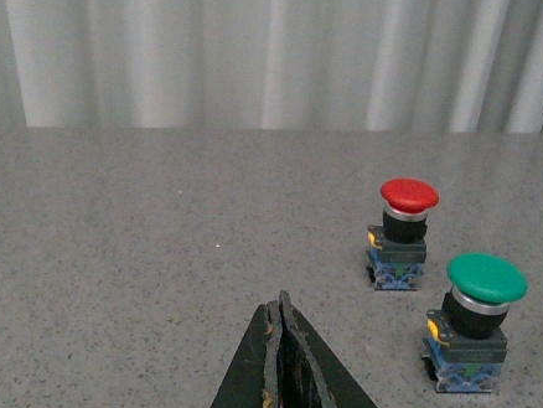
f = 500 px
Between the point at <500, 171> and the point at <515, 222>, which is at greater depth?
The point at <500, 171>.

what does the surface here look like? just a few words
flat, grey and speckled

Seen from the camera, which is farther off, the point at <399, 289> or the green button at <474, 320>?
The point at <399, 289>.

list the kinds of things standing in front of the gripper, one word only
buttons

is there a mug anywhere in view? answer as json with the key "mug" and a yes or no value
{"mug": "no"}

